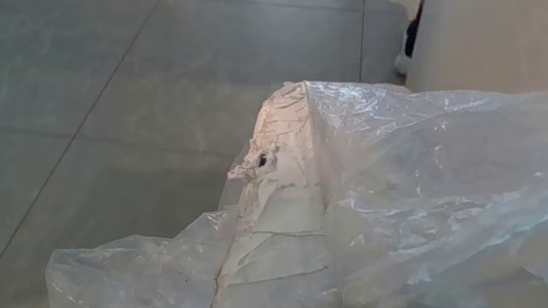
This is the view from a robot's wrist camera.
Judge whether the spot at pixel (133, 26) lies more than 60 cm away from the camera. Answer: yes
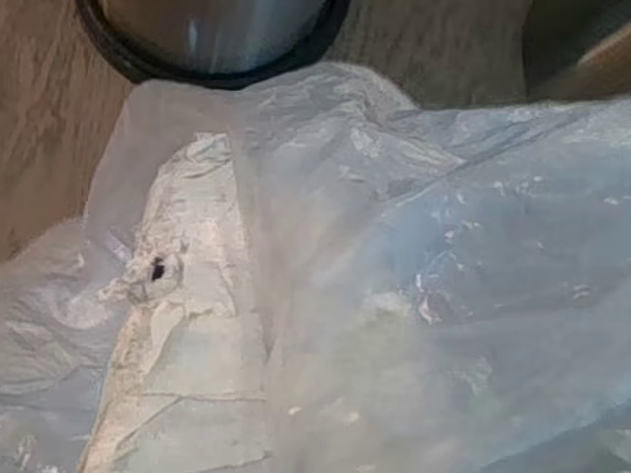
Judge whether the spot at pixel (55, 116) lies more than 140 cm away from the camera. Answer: no
